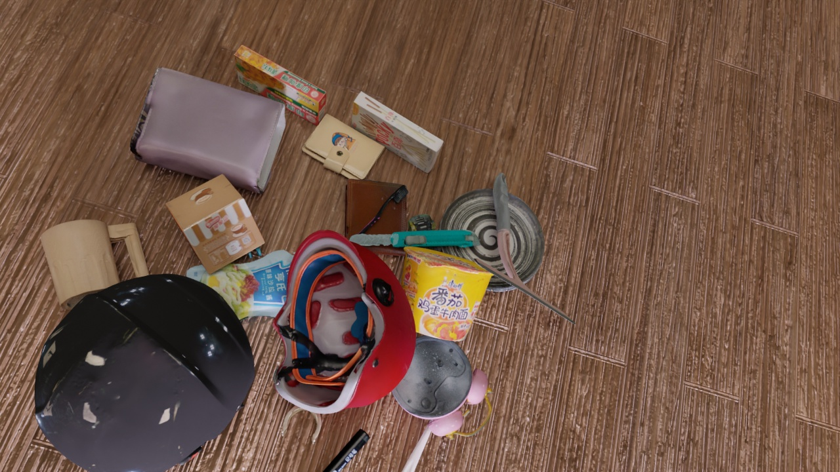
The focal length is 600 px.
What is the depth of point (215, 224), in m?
0.834
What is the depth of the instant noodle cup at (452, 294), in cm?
88.2
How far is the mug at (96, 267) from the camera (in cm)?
85.2
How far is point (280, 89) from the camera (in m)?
0.973
